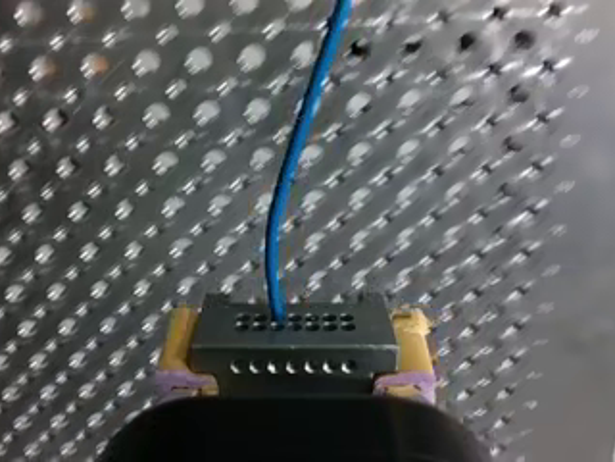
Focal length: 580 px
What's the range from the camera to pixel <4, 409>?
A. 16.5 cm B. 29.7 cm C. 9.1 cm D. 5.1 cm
B
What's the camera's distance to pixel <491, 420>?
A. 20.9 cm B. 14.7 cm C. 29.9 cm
C
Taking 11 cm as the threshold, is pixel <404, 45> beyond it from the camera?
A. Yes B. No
A
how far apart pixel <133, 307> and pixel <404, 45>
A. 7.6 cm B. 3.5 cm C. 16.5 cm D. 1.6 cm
C
